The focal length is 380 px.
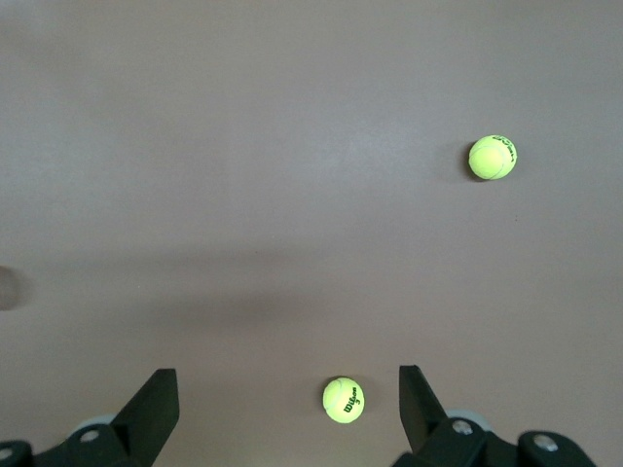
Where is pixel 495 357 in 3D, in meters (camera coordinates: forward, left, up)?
(0.653, -0.318, -0.214)

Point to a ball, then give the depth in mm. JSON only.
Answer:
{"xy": [344, 400], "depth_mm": 599}

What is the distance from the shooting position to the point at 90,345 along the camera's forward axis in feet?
2.089

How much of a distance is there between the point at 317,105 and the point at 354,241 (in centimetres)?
22.6

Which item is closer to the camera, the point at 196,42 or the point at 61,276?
the point at 196,42

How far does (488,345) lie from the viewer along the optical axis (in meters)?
0.650

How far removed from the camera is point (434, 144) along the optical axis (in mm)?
606

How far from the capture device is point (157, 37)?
0.575 meters

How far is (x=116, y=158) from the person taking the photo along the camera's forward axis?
0.598m

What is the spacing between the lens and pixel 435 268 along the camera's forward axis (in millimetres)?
632

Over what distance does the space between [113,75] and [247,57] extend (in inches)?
8.31

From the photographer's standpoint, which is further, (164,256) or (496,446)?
(164,256)

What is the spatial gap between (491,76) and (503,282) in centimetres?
33.8

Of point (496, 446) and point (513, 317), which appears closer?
point (496, 446)

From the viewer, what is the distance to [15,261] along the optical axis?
0.615 metres

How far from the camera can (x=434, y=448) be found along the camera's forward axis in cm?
9.8

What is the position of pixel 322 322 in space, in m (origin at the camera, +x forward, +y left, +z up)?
(0.640, -0.015, -0.149)

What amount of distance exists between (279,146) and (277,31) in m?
0.175
